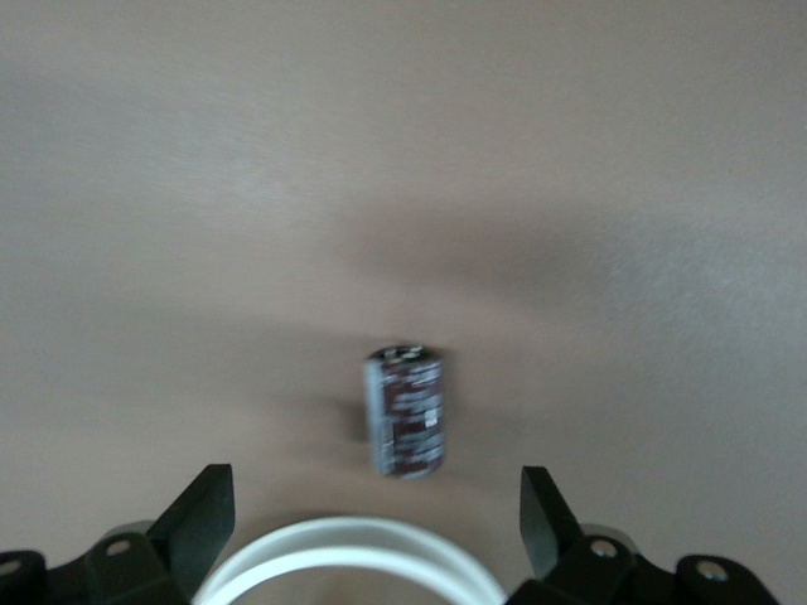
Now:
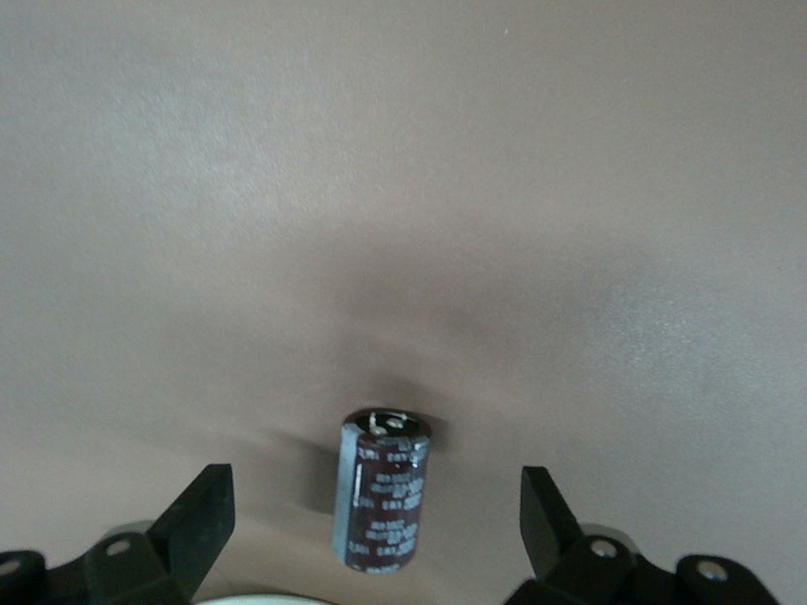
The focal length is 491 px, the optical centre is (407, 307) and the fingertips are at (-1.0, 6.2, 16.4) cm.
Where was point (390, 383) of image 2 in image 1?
[402, 326]
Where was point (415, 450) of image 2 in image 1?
[430, 370]
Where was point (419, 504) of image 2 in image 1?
[440, 416]
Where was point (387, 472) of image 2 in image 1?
[406, 391]
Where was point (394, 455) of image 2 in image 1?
[410, 377]
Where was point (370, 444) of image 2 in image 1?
[388, 371]
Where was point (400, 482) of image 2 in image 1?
[419, 398]
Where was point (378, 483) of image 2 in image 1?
[400, 402]
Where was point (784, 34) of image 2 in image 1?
out of view
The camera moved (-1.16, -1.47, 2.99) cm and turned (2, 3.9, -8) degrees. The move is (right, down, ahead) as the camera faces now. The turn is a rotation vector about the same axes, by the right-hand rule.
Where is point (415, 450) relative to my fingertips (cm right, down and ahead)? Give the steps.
Same point in image 1: (430, 370)
Lens distortion: small
Corrected for the turn = (430, 370) rotated by (-2, -3.9, 8) degrees = (386, 388)
Shift in y = 388 - 450 = -62 px
Pixels from centre = 388 - 307 = 81 px
Depth = (focal length * move down - pixels from centre * move ahead) / shift = (491 * (-1.47) - 81 * 2.99) / (-62) = (-721.77 - 242.19) / (-62) = -963.96 / (-62) = 15.5 cm
Right of the camera = (x - centre x) * depth / focal length = (415 - 407) * 15.5 / 491 = 0.3 cm
Down from the camera = (y - centre y) * depth / focal length = (450 - 307) * 15.5 / 491 = 4.5 cm
Offset = (right, down, depth) - fingertips = (0.3, 4.5, 15.5) - (-1.0, 6.2, 16.4) = (1.3, -1.7, -0.9) cm
Would closing now pinch that exact spot? maybe
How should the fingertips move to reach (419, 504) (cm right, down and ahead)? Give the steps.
Same point in image 1: (440, 416)
Lens distortion: small
Corrected for the turn = (440, 416) rotated by (-2, -3.9, 8) degrees = (390, 435)
Shift in y = 435 - 504 = -69 px
Pixels from centre = 435 - 307 = 128 px
Depth = (focal length * move down - pixels from centre * move ahead) / shift = (491 * (-1.47) - 128 * 2.99) / (-69) = (-721.77 - 382.72) / (-69) = -1104.49 / (-69) = 16.0 cm
Right of the camera = (x - centre x) * depth / focal length = (419 - 407) * 16.0 / 491 = 0.4 cm
Down from the camera = (y - centre y) * depth / focal length = (504 - 307) * 16.0 / 491 = 6.4 cm
Offset = (right, down, depth) - fingertips = (0.4, 6.4, 16.0) - (-1.0, 6.2, 16.4) = (1.4, 0.2, -0.4) cm
Would closing now pinch that exact spot? yes
